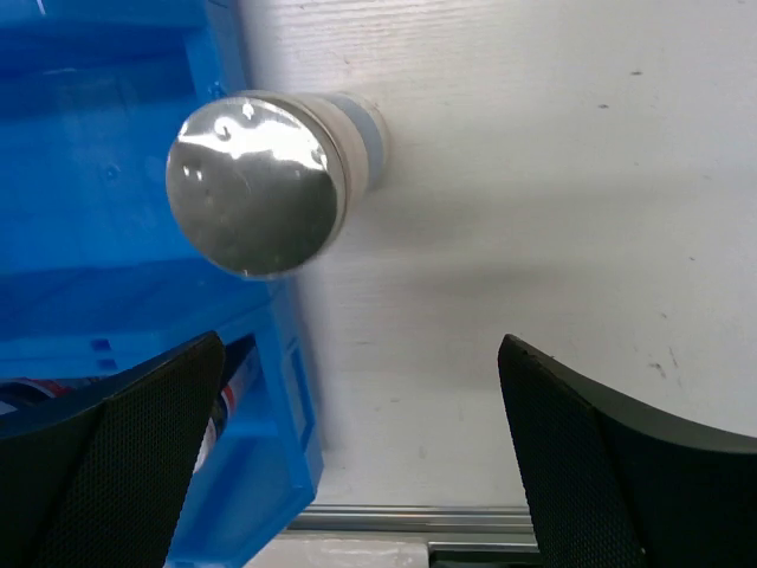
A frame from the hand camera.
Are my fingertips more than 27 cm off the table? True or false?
False

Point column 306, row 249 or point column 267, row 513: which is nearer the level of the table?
Point column 267, row 513

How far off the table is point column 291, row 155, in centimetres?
About 14.7 cm

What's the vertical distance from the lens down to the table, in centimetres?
About 28.4 cm

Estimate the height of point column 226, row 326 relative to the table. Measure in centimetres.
About 8.0 cm

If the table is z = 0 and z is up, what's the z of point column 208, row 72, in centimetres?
About 5.2 cm

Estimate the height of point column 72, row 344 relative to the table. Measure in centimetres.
About 11.0 cm

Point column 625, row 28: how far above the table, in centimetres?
About 0.0 cm

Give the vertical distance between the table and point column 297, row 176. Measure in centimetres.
About 14.7 cm

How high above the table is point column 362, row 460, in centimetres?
About 0.0 cm

